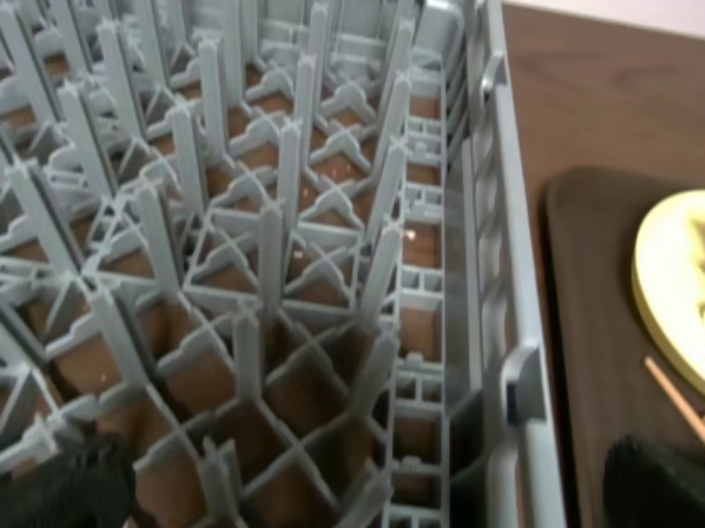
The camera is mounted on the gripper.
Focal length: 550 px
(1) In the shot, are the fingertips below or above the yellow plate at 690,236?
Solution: below
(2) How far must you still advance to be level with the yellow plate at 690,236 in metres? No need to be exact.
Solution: 0.28
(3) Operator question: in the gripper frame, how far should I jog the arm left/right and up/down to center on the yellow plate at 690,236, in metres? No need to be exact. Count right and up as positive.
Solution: [0.23, -0.07]
